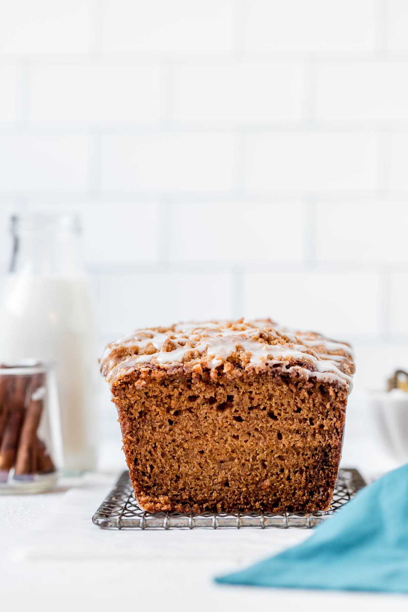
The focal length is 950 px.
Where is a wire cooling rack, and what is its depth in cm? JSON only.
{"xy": [140, 518], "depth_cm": 43.6}
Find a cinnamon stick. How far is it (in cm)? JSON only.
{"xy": [30, 428], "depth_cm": 50.8}
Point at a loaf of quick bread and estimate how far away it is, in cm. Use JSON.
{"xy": [231, 415], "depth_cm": 44.3}
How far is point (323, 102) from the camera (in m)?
0.70
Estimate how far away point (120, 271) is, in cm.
70.4
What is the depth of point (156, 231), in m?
0.70
